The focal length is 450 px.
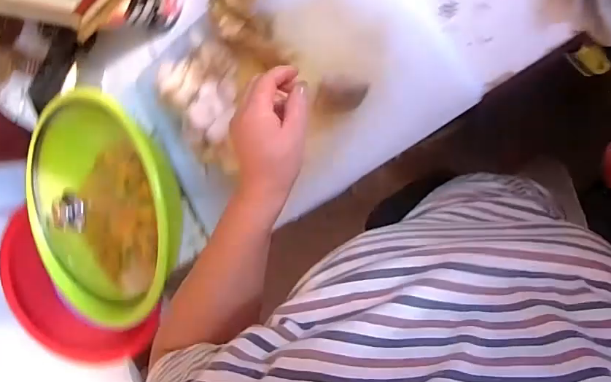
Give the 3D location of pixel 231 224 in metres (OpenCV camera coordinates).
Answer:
(-0.069, 0.032, 0.414)

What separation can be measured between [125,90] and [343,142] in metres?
0.399

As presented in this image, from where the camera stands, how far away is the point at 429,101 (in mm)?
476

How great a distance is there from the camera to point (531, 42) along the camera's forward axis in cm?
42.2

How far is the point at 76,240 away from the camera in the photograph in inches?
28.82

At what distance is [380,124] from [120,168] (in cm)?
42.1

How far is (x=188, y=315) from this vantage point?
0.405 meters

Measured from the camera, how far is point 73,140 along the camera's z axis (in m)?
0.677

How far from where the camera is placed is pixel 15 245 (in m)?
1.475

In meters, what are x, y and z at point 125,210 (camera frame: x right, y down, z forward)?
(-0.282, 0.039, 0.669)

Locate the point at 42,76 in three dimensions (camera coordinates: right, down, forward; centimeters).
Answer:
(-48.1, -18.2, 69.3)

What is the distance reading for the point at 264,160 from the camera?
40.1cm

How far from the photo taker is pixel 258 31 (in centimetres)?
50.5

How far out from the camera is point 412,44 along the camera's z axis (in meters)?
0.473
